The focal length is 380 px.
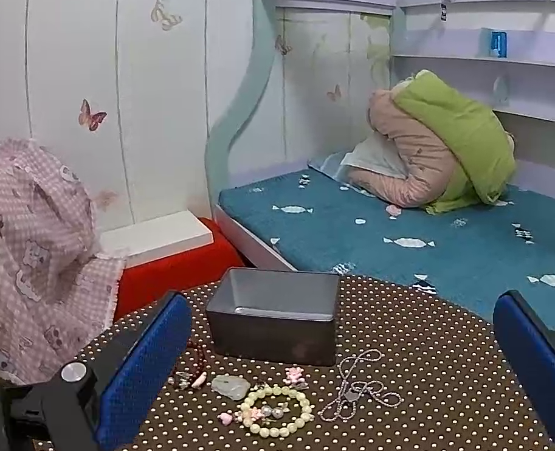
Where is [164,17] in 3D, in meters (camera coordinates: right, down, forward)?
(-0.513, -0.850, 1.360)

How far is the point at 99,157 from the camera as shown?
144.6cm

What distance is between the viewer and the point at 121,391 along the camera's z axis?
7.4cm

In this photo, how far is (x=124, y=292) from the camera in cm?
130.5

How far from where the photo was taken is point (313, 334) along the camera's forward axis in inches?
15.09

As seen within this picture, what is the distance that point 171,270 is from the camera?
138.7 centimetres

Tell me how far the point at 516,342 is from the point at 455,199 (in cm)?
147.5

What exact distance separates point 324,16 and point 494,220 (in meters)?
1.296

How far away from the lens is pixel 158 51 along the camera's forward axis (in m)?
1.407

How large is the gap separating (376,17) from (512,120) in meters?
0.967

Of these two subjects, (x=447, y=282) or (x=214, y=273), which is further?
(x=214, y=273)

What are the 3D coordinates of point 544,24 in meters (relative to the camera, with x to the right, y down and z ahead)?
(1.164, -0.889, 1.174)

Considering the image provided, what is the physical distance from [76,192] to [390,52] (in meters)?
1.816

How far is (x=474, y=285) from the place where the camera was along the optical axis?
938mm

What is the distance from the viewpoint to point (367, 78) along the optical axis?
1.958 m

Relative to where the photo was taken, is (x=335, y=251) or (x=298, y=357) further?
(x=335, y=251)

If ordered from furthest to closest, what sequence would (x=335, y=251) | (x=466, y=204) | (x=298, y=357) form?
1. (x=466, y=204)
2. (x=335, y=251)
3. (x=298, y=357)

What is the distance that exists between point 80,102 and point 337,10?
52.26 inches

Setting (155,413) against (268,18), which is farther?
(268,18)

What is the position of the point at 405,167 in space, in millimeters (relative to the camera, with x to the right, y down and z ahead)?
(523, -236, 1461)

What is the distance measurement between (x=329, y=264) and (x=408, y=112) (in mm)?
738

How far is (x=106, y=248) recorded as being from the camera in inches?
54.16

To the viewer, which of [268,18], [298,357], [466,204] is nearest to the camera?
[298,357]
